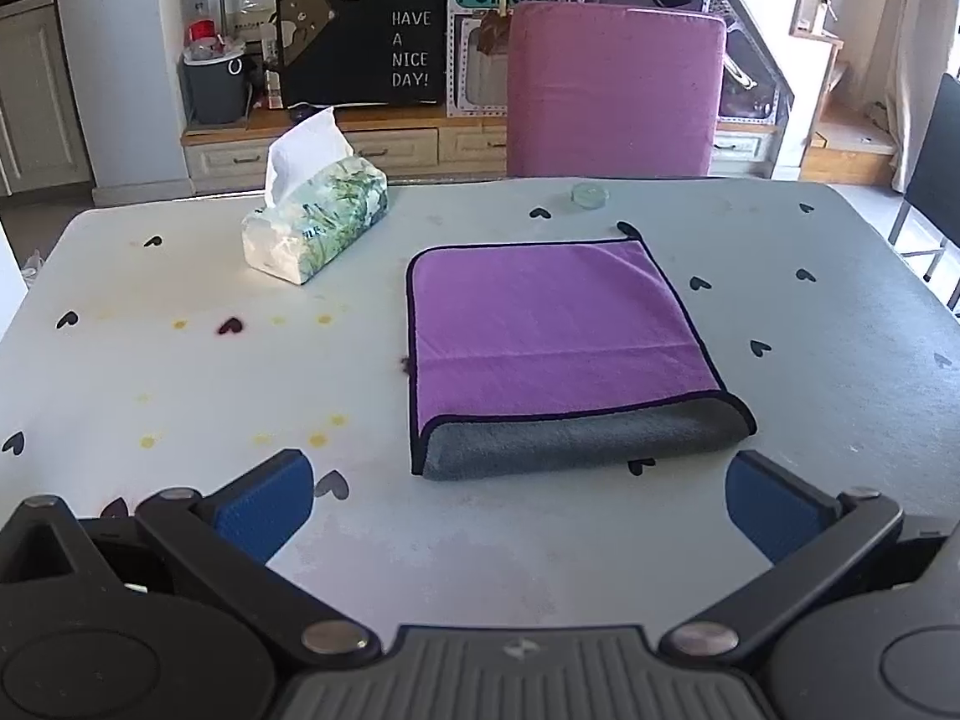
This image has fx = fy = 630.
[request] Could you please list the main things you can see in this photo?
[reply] I can see a purple cloth with a grey underside, a pack of tissues, a small round pale green object, a table, a pink chair, a dark chair, and a black sign in the background.
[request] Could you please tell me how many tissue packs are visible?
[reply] There is one tissue pack visible.
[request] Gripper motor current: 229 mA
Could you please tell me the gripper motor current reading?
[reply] The gripper motor current is 229 mA.
[request] width of the purple towel at 555,328? Tell me briefly.
[reply] The purple towel at 555,328 has a width of 299 mm.
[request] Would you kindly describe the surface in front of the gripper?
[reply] It is a pale tabletop with dark heart shapes and some small yellow spots on it.
